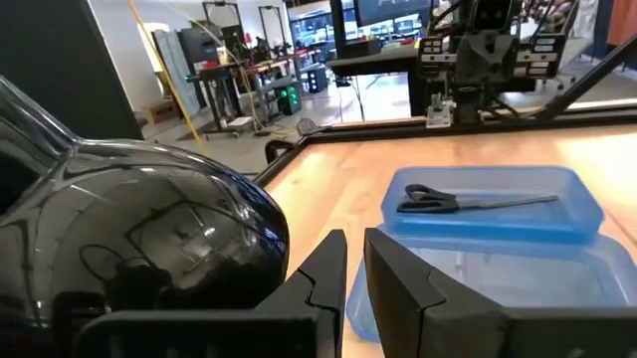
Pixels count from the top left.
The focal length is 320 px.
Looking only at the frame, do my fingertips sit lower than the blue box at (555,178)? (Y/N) Y
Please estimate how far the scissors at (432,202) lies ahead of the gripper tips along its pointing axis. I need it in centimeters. 29 cm
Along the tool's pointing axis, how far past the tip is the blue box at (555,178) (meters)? 0.27 m
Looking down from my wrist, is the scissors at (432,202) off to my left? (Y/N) N
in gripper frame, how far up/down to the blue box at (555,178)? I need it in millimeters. 73 mm down
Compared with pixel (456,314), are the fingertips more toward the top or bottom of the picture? top
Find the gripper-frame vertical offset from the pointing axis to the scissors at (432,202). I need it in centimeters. 11 cm down
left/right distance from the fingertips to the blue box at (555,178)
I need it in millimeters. 276 mm right
